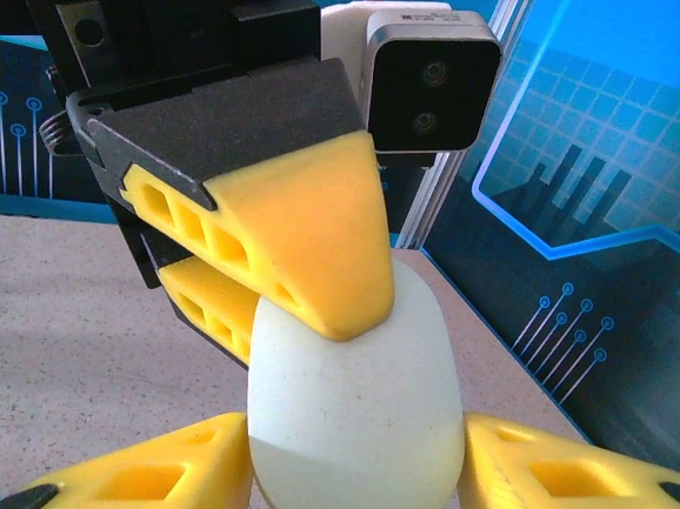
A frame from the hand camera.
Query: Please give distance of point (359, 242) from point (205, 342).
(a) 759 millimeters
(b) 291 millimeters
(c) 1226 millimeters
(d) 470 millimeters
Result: d
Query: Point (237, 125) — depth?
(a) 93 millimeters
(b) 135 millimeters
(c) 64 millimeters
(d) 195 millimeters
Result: a
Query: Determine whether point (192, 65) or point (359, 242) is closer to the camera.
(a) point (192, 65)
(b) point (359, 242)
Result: b
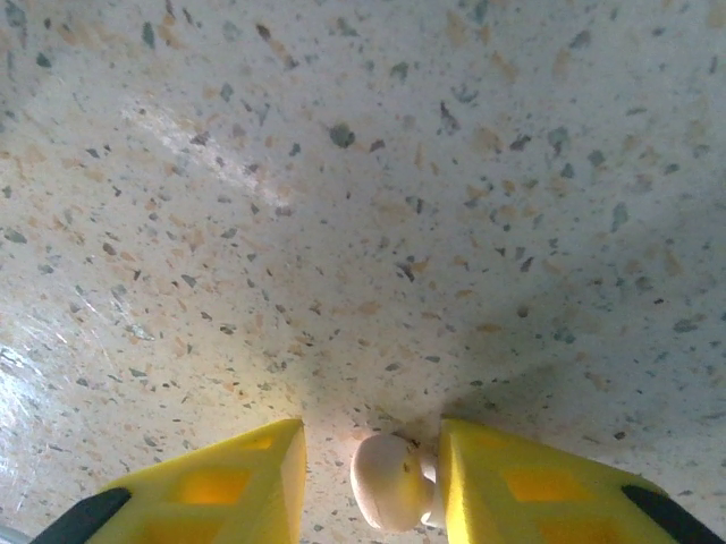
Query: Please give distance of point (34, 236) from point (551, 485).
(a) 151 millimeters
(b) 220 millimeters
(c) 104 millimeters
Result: c
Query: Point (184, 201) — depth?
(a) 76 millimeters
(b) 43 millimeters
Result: a
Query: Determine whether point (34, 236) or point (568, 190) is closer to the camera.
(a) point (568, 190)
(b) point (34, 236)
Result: a
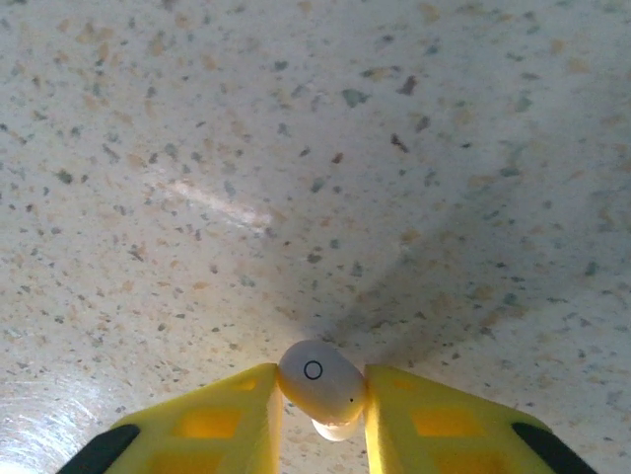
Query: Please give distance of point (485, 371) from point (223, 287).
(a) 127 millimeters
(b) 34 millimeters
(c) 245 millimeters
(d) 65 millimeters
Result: d
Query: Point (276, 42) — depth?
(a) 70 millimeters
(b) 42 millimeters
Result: a
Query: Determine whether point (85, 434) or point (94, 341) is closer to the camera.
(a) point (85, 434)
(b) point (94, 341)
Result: b
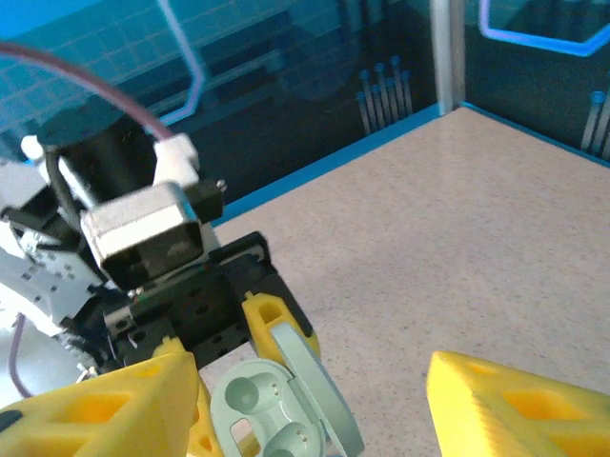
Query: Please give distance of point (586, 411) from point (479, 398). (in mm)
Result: 16 millimeters.
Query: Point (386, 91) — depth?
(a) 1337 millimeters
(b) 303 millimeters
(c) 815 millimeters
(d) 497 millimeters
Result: c
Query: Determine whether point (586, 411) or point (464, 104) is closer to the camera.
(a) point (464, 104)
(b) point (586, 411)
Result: b
